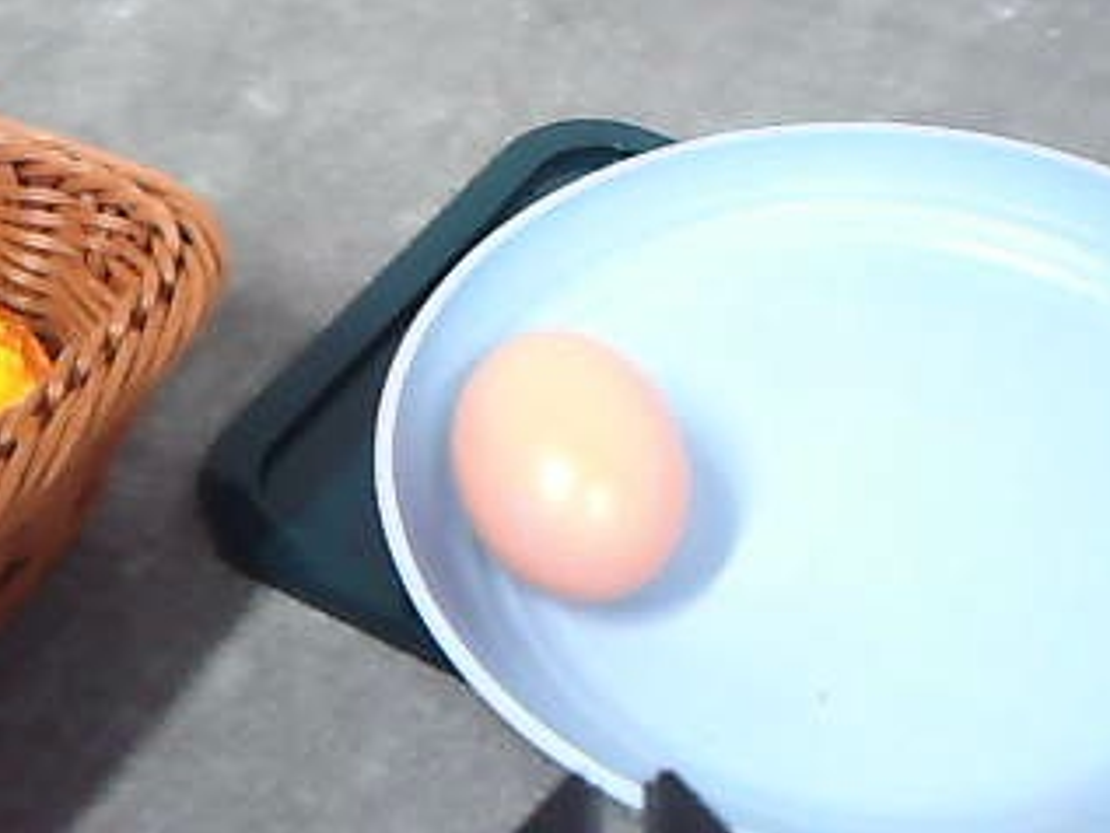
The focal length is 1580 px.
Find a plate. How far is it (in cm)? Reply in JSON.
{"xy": [1055, 575], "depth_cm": 30.7}
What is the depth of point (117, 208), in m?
0.31
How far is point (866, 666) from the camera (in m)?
0.29
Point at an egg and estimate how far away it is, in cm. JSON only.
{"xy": [572, 470], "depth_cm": 28.1}
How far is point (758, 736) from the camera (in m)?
0.28
